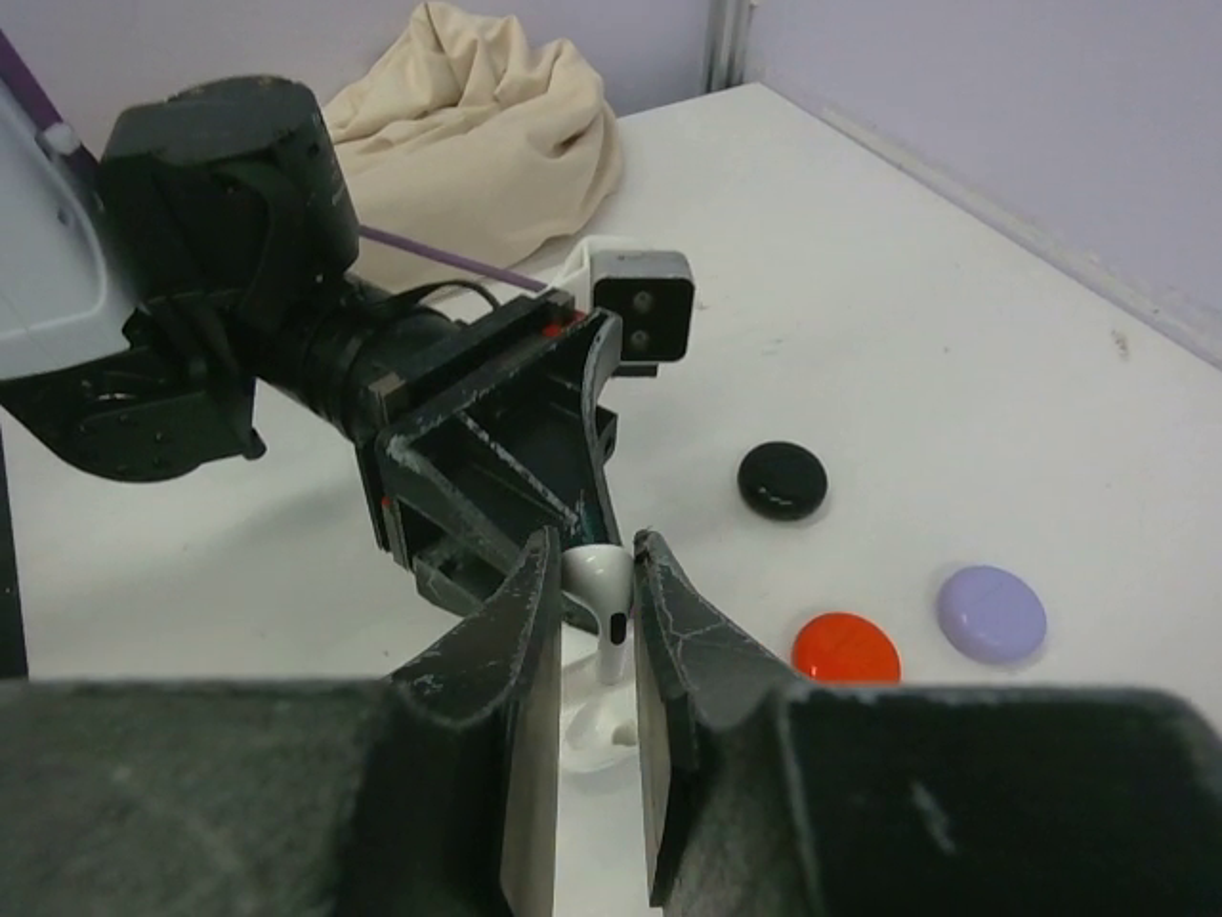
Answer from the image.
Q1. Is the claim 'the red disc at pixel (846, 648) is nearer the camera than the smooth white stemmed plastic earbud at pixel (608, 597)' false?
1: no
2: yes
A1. 2: yes

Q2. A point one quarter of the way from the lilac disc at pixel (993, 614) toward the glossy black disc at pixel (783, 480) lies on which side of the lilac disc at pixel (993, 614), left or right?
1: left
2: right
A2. 1: left

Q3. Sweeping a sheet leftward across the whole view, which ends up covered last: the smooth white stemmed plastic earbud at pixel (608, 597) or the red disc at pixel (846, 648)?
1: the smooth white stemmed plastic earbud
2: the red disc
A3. 1: the smooth white stemmed plastic earbud

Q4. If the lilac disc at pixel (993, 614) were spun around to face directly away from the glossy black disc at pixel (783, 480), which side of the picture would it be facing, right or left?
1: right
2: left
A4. 1: right

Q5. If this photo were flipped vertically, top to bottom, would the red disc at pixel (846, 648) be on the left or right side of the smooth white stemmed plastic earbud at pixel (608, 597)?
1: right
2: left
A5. 1: right

